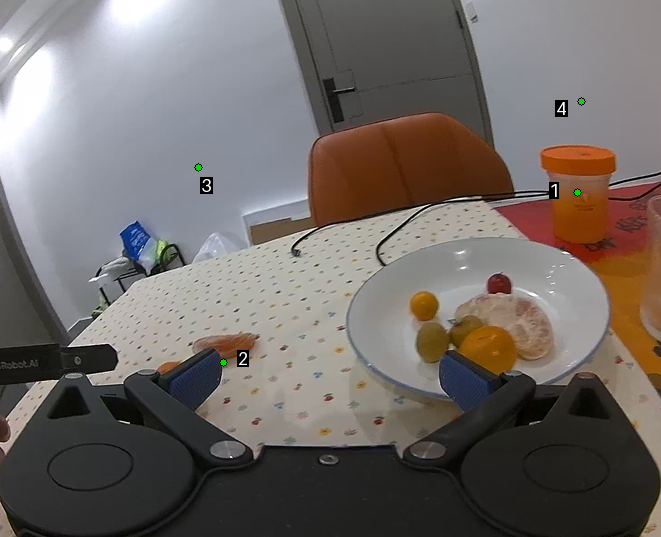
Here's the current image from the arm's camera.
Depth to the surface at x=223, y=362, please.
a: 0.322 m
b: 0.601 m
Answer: a
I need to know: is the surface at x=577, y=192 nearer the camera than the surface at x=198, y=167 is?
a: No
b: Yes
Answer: b
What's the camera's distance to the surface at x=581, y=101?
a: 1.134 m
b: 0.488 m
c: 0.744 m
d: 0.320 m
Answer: c
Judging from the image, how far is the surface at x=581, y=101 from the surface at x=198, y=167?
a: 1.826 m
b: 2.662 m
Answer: a
